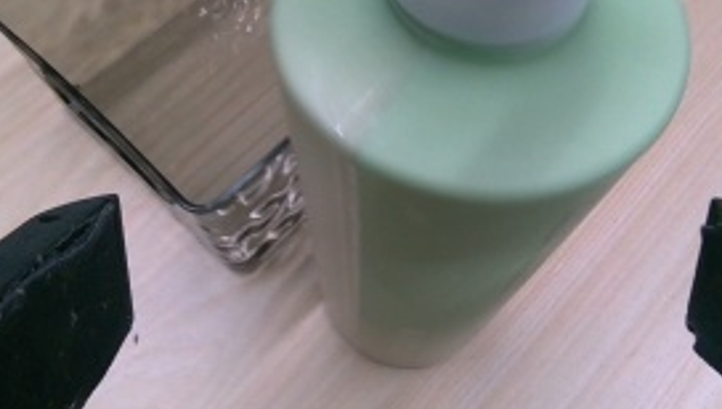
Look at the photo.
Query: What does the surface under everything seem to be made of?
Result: Light wood or wood-look laminate
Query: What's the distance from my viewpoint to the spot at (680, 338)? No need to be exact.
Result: ~0.26 m
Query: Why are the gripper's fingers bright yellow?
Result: They're actually black.
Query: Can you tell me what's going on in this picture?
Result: A pale green bottle stands on a light wood-grain surface beside a clear, smoky-looking container with a textured edge, with two black gripper fingers at the sides of the view.
